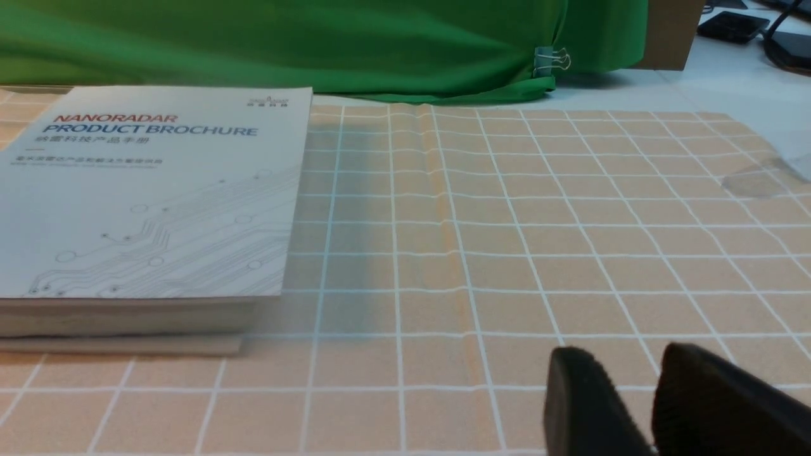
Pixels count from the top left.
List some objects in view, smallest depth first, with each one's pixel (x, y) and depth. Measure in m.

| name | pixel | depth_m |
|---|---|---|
| green cloth | [482, 52] | 0.568 |
| metal clip | [547, 59] | 0.569 |
| green cloth | [598, 36] | 0.570 |
| brown cardboard box | [672, 25] | 0.622 |

